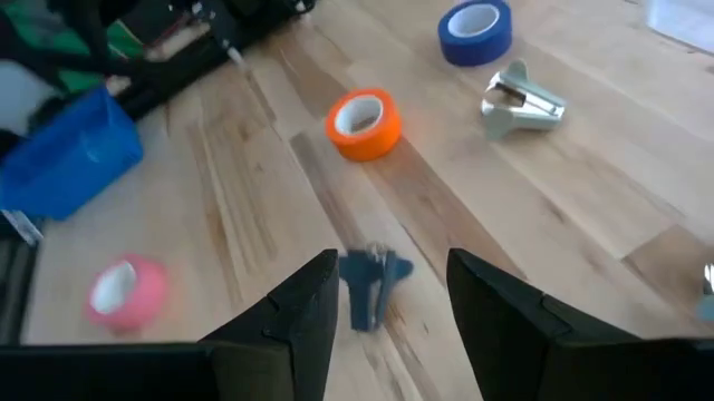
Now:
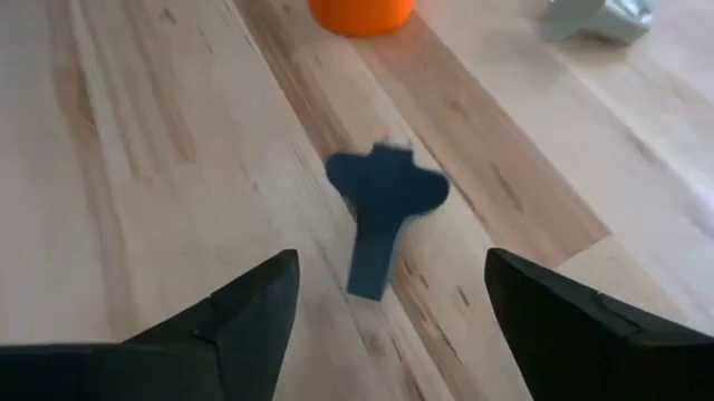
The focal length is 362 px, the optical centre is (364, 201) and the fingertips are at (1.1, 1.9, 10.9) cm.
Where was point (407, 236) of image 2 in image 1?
[393, 293]
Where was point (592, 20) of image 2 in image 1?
[514, 123]
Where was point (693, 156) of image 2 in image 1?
[594, 212]
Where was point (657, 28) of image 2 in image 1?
[576, 113]
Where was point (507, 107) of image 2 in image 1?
[459, 194]
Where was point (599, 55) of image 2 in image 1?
[531, 142]
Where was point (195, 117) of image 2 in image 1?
[276, 230]
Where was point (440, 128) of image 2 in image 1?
[415, 217]
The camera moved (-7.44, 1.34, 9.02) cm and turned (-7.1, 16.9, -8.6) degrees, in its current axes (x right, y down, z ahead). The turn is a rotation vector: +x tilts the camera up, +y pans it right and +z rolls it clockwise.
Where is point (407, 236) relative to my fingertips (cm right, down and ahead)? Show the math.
In image 1: (393, 293)
Lens distortion: small
Without the rotation = (393, 293) rotated by (7.1, -16.9, 8.6) degrees = (275, 243)
Shift in x = 275 − 407 = -132 px
Pixels from centre = 275 − 364 = -89 px
Depth = (focal length × move right − pixels from centre × move ahead) ÷ shift = (362 × (-7.44) − (-89) × 9.02) ÷ (-132) = (-2693.28 − (-802.78)) ÷ (-132) = -1890.5 ÷ (-132) = 14.3 cm
Right of the camera = (x − centre x) × depth ÷ focal length = (407 − 364) × 14.3 ÷ 362 = 1.7 cm
Down from the camera = (y − centre y) × depth ÷ focal length = (236 − 201) × 14.3 ÷ 362 = 1.4 cm
From the fingertips = (right, down, depth) − fingertips = (1.7, 1.4, 14.3) − (1.1, 1.9, 10.9) = (0.6, -0.5, 3.4) cm
Between the fingers? no
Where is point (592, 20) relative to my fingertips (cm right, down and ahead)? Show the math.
In image 1: (514, 123)
Lens distortion: small
Without the rotation = (514, 123) rotated by (7.1, -16.9, 8.6) degrees = (415, 97)
Shift in x = 415 − 592 = -177 px
Pixels from centre = 415 − 364 = 51 px
Depth = (focal length × move right − pixels from centre × move ahead) ÷ shift = (362 × (-7.44) − 51 × 9.02) ÷ (-177) = (-2693.28 − 460.02) ÷ (-177) = -3153.3 ÷ (-177) = 17.8 cm
Right of the camera ≈ 11.4 cm
Down from the camera ≈ -9.1 cm
From the fingertips = (right, down, depth) − fingertips = (11.4, -9.1, 17.8) − (1.1, 1.9, 10.9) = (10.3, -11.0, 6.9) cm
Between the fingers? no
